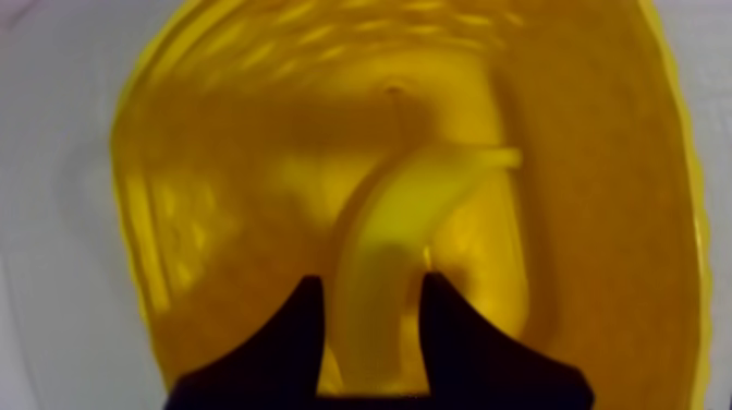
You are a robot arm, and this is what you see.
<question>Compute the norm of the vector from the point at x=39, y=375 to the point at x=700, y=50. Give it in mm. Return JSON.</question>
<answer>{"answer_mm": 587}</answer>
<question>How far does the camera sit from the point at x=692, y=61? Give it in mm. Return JSON.</question>
<answer>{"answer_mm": 195}</answer>
<question>How far does the camera sit from the point at x=720, y=105? Give it in mm. Return JSON.</question>
<answer>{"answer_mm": 193}</answer>
<question>What's the range from the camera to the point at x=99, y=341? Give it in mm. Return JSON.</question>
<answer>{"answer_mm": 261}</answer>
<question>What distance separates the point at x=39, y=375 from the camera? Give it in mm. Return JSON.</question>
<answer>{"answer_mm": 281}</answer>
<question>Straight-line distance, the point at x=692, y=61 to the point at x=99, y=341? Give it in mm. Return JSON.</question>
<answer>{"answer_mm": 457}</answer>
<question>Need depth of the point at x=712, y=334 from the camera. Give it in mm. Return JSON.</question>
<answer>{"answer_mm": 196}</answer>
<question>depth of the point at x=700, y=50
Give it in mm. Return JSON.</question>
<answer>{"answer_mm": 193}</answer>
